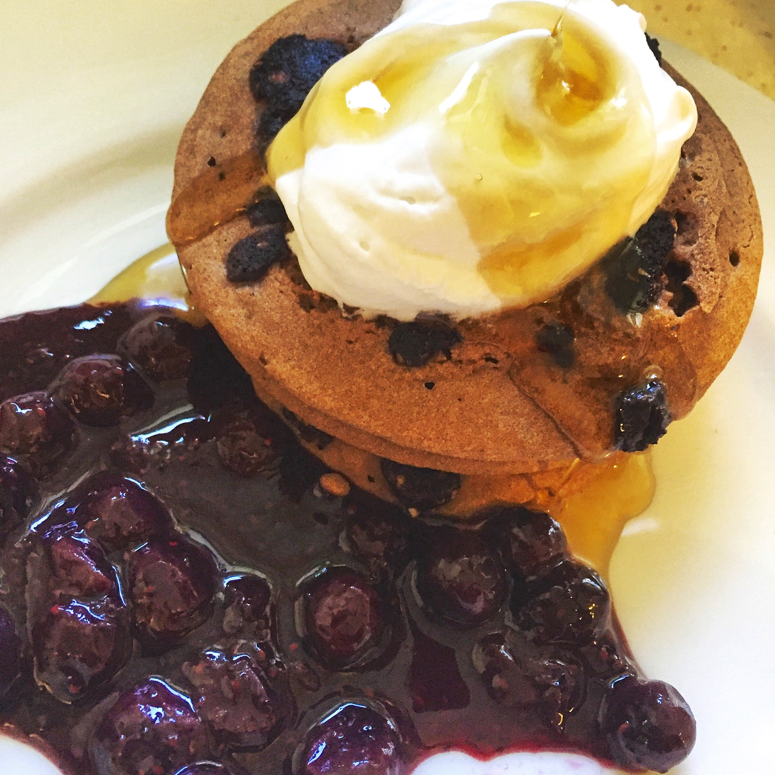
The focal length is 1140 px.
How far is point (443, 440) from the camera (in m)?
0.136
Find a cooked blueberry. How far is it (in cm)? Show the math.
Position in the image: (530, 680)
Edge pixels: (473, 652), (580, 704)
Size in the image = sqrt((580 - 473)**2 + (704 - 652)**2) = 119 px
Real size ~ 1.5 cm
Distance from the camera = focal length * real size / size in the image = 1140 * 1.5 / 119 = 14.4 cm
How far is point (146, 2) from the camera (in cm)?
17.5
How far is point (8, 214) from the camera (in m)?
0.169
